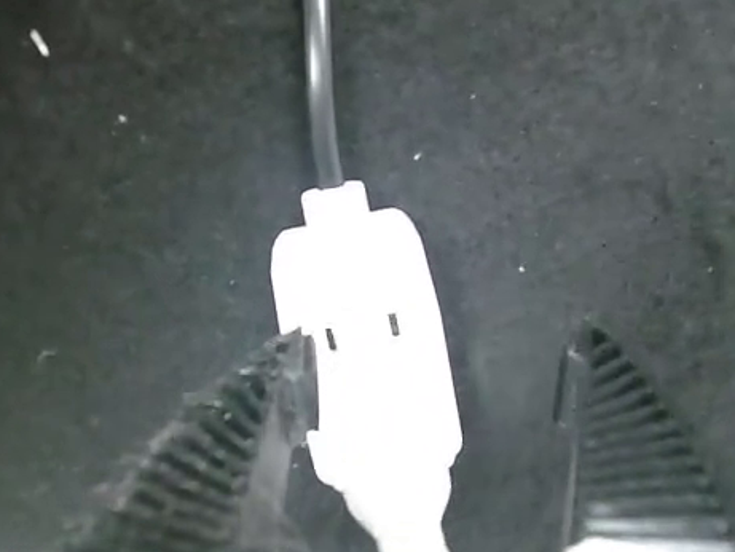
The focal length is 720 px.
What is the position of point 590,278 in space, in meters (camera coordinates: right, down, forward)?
(0.048, 0.001, 0.154)

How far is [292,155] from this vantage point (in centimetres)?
14.1

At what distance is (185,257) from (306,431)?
0.044m

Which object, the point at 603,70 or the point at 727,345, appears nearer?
the point at 603,70

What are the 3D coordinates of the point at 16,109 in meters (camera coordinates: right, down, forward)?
(-0.064, -0.031, 0.134)

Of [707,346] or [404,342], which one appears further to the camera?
[707,346]

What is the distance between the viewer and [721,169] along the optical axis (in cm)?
15.1

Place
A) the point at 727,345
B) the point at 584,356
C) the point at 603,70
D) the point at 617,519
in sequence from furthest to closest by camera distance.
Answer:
the point at 727,345
the point at 603,70
the point at 584,356
the point at 617,519

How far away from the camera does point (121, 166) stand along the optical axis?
13.9 centimetres

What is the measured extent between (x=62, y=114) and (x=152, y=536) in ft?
0.276

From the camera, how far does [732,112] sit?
0.483ft

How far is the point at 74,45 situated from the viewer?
5.20 inches

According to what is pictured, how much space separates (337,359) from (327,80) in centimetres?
5.3

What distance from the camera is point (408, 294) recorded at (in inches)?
5.38

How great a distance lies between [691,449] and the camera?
0.098m

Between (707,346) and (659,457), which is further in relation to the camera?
(707,346)

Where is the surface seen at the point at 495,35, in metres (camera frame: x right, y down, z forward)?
(0.025, -0.046, 0.138)

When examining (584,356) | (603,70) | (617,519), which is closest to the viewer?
(617,519)

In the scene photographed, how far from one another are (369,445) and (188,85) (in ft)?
0.242

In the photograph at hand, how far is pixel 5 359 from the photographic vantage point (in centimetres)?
14.7

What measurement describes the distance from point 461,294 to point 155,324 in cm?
6.3

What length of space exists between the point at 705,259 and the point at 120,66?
0.126m

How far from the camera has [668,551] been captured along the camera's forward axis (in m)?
0.081
